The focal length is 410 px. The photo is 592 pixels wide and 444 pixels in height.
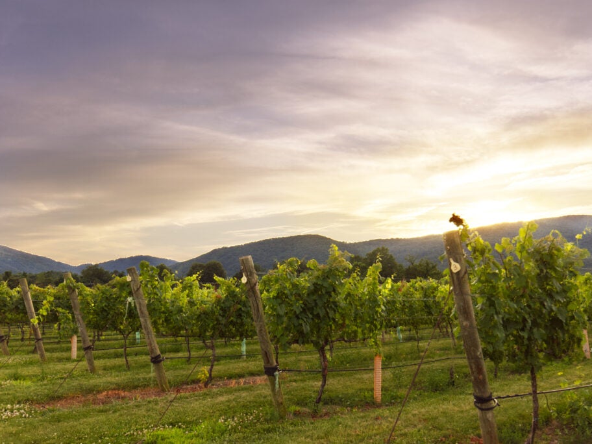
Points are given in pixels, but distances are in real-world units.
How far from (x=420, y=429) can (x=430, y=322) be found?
15459 mm

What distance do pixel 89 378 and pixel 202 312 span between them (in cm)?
440

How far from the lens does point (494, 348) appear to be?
621 centimetres

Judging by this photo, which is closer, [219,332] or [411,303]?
[219,332]

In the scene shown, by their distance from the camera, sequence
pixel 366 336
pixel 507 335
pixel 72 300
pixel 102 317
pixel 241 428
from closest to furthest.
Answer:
pixel 507 335, pixel 241 428, pixel 366 336, pixel 72 300, pixel 102 317

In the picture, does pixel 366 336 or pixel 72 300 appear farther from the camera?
pixel 72 300

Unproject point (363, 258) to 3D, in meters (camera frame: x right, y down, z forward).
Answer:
(12.32, 6.78, 74.58)

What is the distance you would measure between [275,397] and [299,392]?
9.76 feet

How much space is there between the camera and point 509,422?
7.80 m

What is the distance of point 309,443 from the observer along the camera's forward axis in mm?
7172

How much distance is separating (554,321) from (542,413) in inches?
105

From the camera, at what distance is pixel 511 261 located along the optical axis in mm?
6232

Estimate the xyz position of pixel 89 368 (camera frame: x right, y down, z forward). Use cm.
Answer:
(-785, 558, 1577)

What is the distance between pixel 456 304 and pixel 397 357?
1443 centimetres

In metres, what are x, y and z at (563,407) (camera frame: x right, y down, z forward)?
(5.34, 3.71, 8.03)

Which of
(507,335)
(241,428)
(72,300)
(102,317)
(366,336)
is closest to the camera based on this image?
(507,335)

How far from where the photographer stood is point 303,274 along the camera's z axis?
1140cm

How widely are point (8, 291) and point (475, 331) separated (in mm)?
27509

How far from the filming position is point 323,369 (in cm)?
1058

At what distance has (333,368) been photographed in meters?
16.2

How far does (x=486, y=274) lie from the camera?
6.03 m

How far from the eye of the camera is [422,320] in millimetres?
21531
